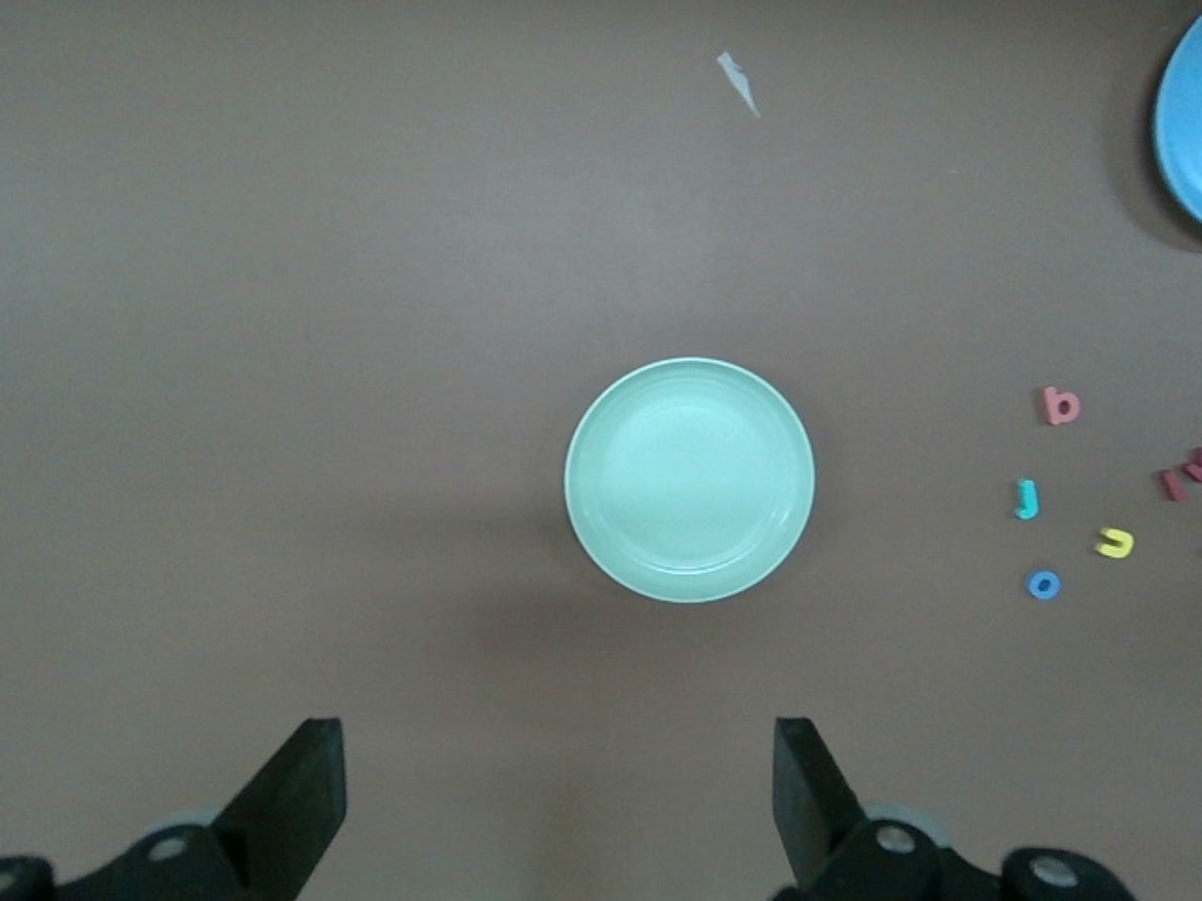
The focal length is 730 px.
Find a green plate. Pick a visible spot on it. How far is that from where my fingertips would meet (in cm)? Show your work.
Where the fingertips would meet: at (561, 733), depth ~ 16.4 cm
Green plate: at (690, 458), depth ~ 59.5 cm
Ahead = object depth - fingertip depth = 59.5 - 16.4 = 43.1 cm
Right of the fingertips ~ 7.8 cm
Down from the fingertips ~ -6.2 cm
Straight-line distance = sqrt(ahead**2 + right**2 + down**2) = sqrt(43.1**2 + 7.8**2 + (-6.2)**2) = 44.2 cm
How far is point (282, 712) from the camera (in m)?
0.629
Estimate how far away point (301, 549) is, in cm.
60.9
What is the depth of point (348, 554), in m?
0.610
